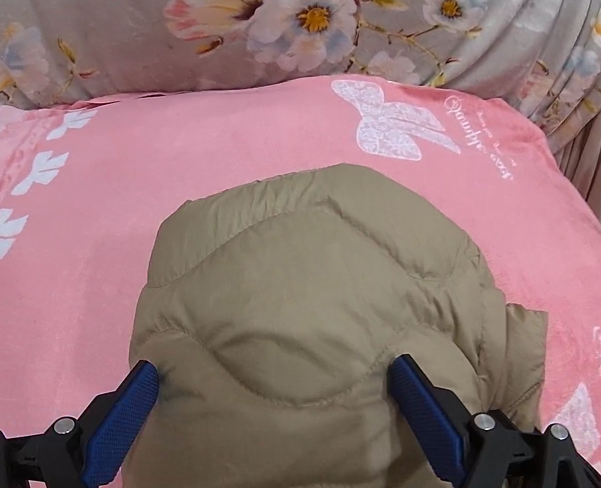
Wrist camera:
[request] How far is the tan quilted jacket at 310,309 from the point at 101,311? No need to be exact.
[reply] Approximately 22 centimetres.
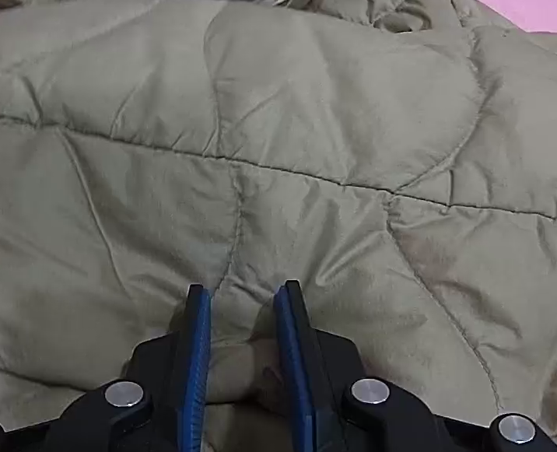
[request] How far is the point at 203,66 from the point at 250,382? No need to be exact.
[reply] Approximately 9 centimetres.
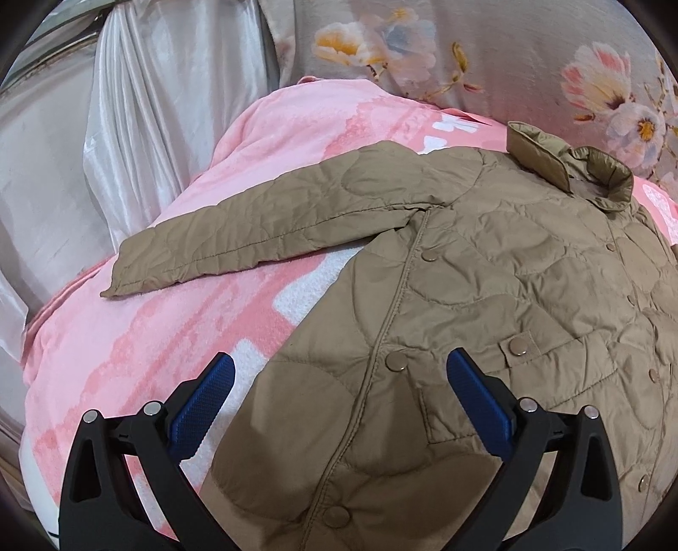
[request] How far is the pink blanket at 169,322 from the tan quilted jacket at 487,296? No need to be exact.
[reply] Approximately 26 centimetres.
